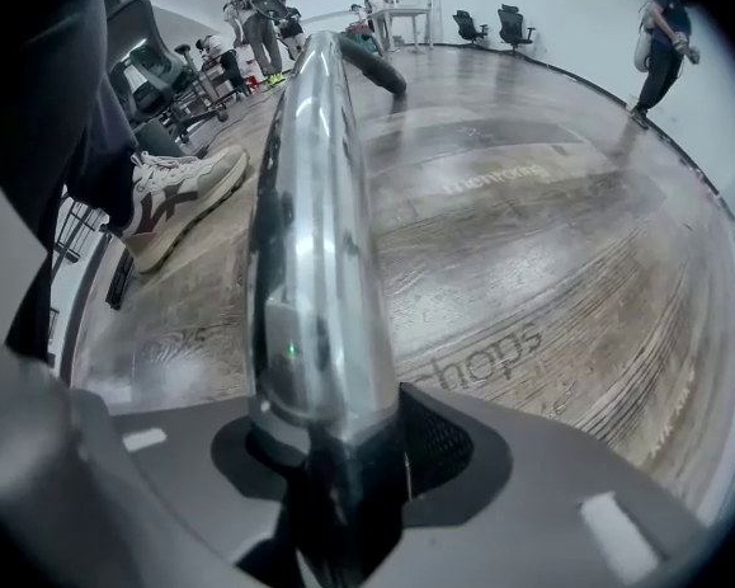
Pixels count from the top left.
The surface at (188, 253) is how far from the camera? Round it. 22 cm
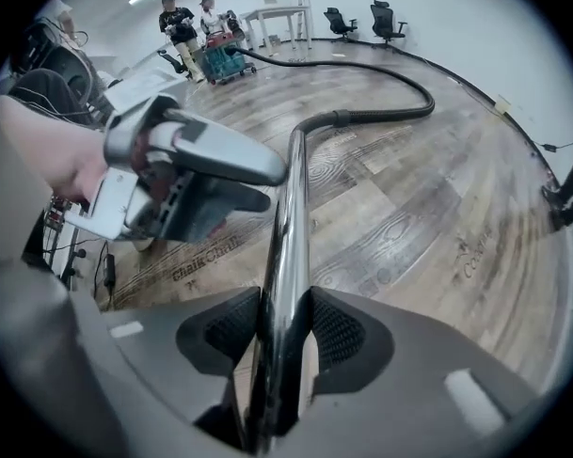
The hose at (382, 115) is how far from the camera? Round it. 33 cm
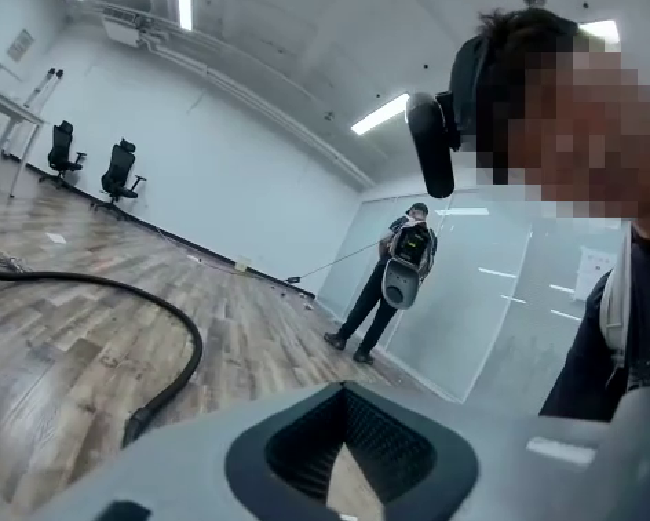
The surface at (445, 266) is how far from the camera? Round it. 217 cm
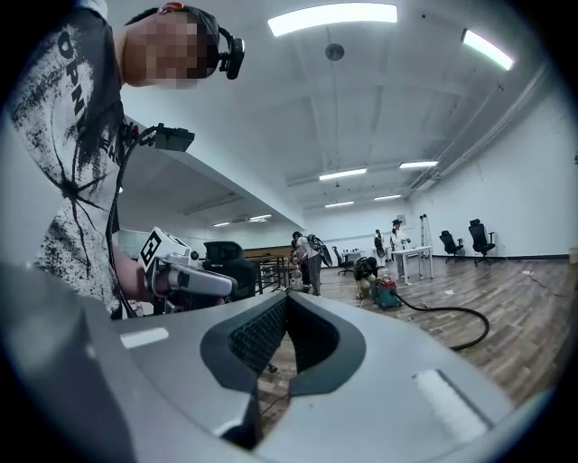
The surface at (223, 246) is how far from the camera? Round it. 94 cm
